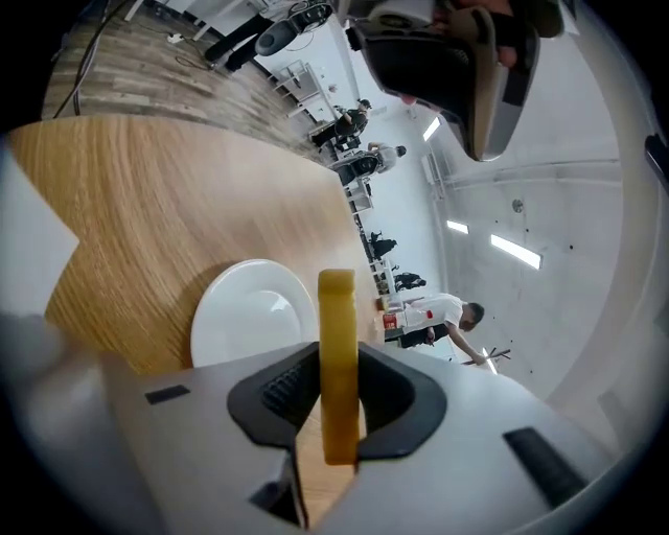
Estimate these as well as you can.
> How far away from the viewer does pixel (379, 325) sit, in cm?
62 centimetres
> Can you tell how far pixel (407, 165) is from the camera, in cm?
480 centimetres
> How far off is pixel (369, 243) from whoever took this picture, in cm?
618 centimetres
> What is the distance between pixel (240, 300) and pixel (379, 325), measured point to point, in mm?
596 millimetres
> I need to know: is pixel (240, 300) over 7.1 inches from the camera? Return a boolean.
false
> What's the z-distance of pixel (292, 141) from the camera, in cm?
213 centimetres
